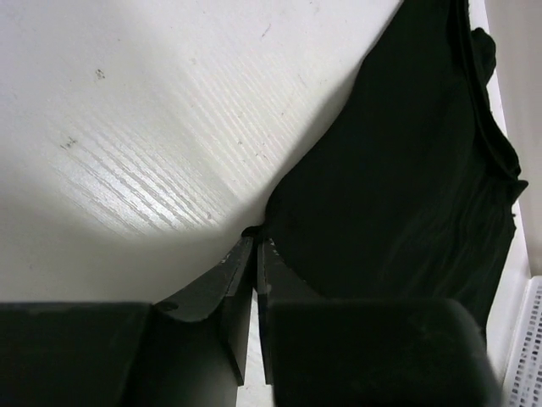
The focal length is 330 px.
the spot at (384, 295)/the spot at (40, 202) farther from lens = The spot at (384, 295)
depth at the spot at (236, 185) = 0.146 m
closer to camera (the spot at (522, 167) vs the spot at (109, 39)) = The spot at (109, 39)
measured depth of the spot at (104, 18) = 0.104 m
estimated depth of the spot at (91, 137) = 0.105 m
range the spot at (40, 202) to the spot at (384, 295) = 0.220 m
